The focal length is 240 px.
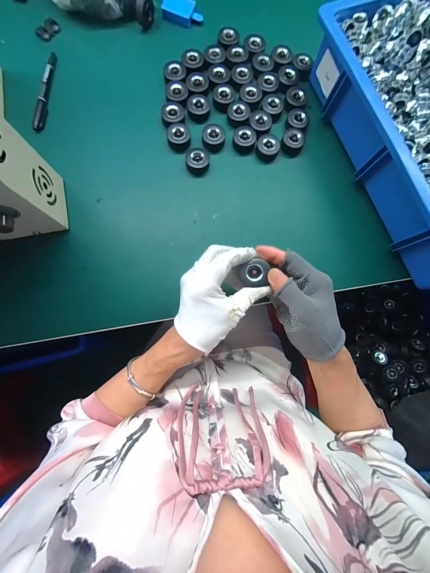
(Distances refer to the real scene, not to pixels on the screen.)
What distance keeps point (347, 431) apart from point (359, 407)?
46 millimetres

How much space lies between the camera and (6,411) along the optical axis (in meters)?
0.798

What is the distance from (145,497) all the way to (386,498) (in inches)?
8.37

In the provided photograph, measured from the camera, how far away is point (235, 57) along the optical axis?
0.403m

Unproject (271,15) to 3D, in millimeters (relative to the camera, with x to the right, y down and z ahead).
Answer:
(99, -477, 420)

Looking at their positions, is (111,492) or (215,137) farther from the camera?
(215,137)

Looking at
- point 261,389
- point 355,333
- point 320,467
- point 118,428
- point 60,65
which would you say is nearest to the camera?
point 320,467

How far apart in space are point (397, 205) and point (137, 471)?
1.500ft

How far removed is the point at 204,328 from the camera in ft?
0.880

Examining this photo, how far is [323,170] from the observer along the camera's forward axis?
399 mm

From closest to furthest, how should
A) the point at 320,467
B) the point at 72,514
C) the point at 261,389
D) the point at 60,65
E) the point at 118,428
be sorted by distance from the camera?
1. the point at 72,514
2. the point at 320,467
3. the point at 118,428
4. the point at 261,389
5. the point at 60,65

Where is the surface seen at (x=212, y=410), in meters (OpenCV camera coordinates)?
(-0.003, 0.163, 0.314)

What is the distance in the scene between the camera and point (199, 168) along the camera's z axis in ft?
1.230

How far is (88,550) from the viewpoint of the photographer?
16.7cm

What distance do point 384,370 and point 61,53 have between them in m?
0.894

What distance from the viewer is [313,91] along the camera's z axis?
1.341 ft

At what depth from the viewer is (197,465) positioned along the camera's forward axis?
0.224 m

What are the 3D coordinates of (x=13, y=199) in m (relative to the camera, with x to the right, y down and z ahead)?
(-0.232, -0.100, 0.276)

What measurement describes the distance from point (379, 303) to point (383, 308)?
15mm

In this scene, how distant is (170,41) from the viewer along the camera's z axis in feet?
1.373

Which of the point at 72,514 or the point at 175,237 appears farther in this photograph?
the point at 175,237

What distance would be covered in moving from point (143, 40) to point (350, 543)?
702 millimetres
